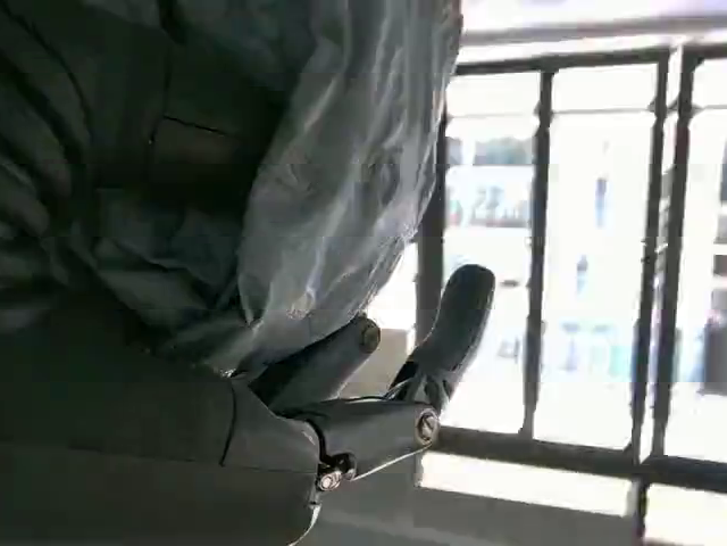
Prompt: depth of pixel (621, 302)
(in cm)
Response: 244.0 centimetres

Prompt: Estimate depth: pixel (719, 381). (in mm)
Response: 2288 millimetres

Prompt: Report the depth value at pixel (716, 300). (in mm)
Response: 2272 millimetres

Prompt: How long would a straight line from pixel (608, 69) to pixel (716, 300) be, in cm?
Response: 124.2 centimetres

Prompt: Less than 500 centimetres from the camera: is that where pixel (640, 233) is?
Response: Yes

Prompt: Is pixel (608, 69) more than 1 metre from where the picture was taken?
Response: Yes

